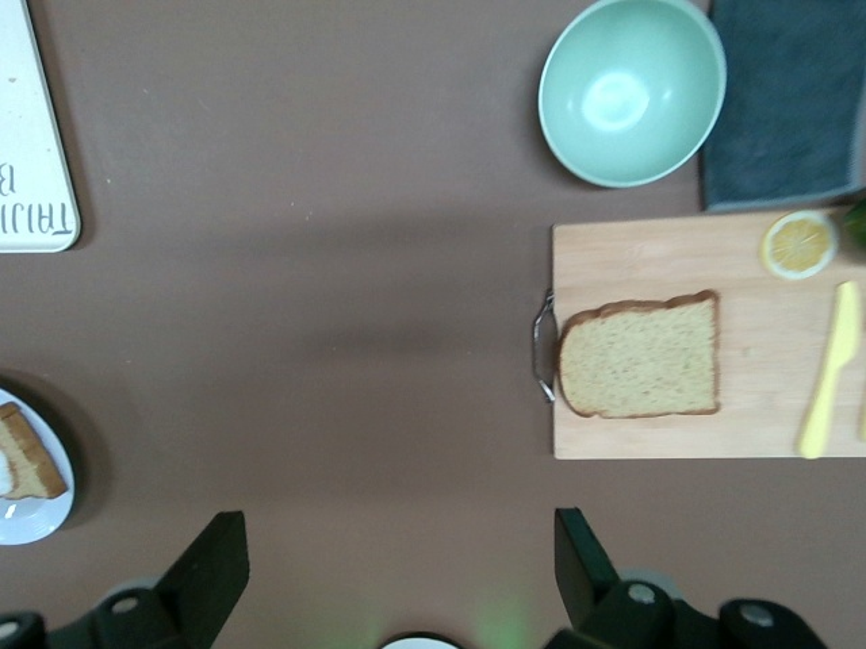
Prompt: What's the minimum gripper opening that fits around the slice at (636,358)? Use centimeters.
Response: 14.3

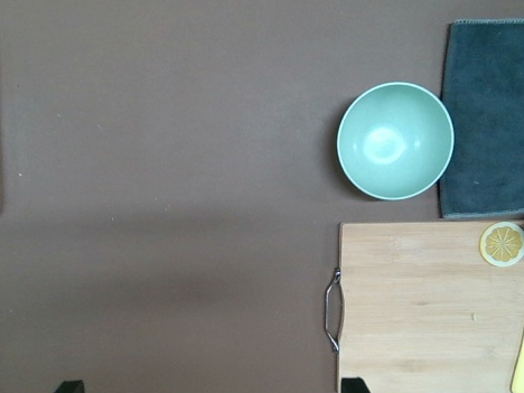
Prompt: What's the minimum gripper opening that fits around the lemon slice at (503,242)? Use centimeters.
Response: 5.8

